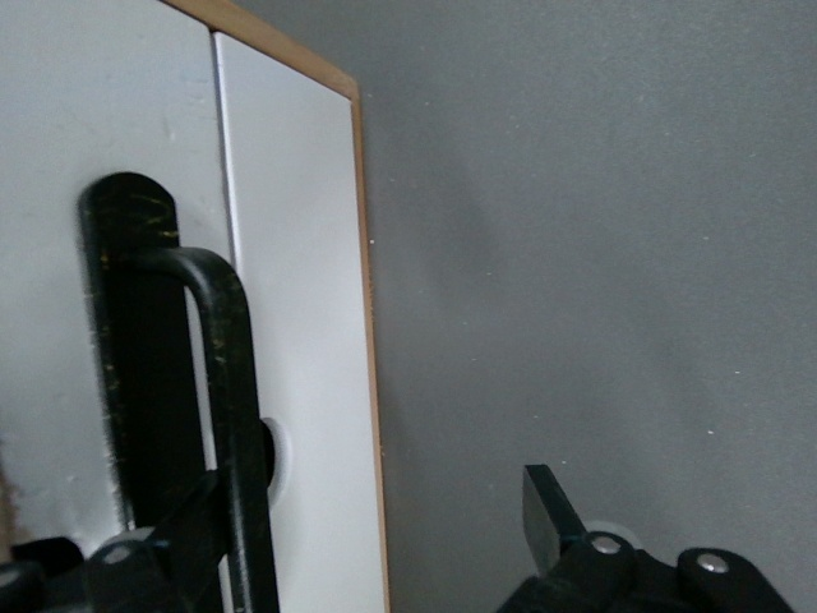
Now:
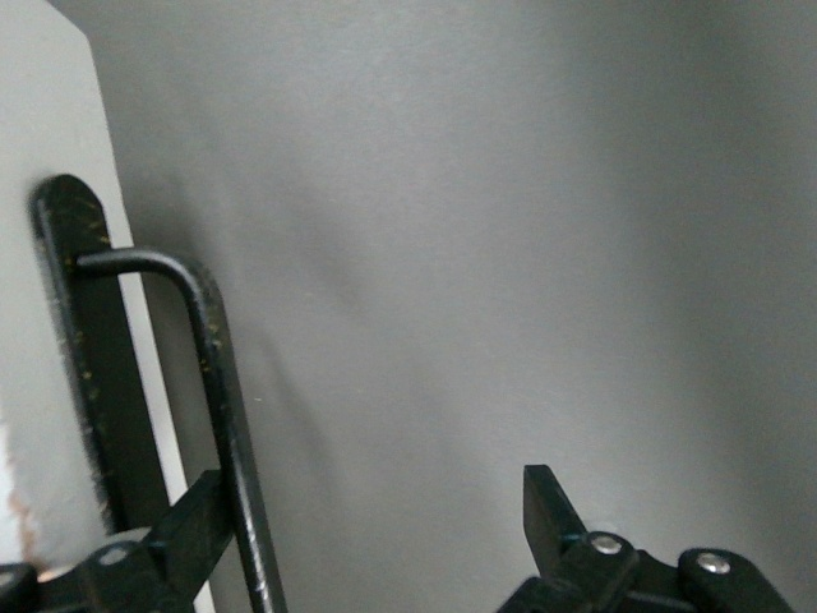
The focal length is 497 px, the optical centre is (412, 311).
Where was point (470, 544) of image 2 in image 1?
out of view
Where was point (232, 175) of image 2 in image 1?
[751, 98]
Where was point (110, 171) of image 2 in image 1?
moved
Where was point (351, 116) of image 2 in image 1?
out of view
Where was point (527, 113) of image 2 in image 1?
out of view
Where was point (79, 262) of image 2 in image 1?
moved
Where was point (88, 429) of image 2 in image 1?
moved
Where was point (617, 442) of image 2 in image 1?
out of view
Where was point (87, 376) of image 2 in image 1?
moved
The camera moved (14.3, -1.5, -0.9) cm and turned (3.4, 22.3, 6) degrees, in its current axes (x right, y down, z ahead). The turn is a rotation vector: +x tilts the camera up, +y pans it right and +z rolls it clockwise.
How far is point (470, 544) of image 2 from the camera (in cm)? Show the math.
In image 1: out of view, so can't triangulate
Depth by eye ≈ 30.0 cm
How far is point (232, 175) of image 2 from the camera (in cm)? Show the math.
In image 1: (751, 98)
Lens distortion: small
Corrected for the turn = (751, 98) rotated by (-3.4, -22.3, -6) degrees = (496, 141)
Shift in x = 496 − 232 = 264 px
Pixels from centre = 496 − 412 = 84 px
Depth = (focal length × move right − pixels from centre × move ahead) / shift = (497 × 14.3 − 84 × (-0.9)) / 264 = (7107.1 − (-75.6)) / 264 = 7182.7 / 264 = 27.2 cm
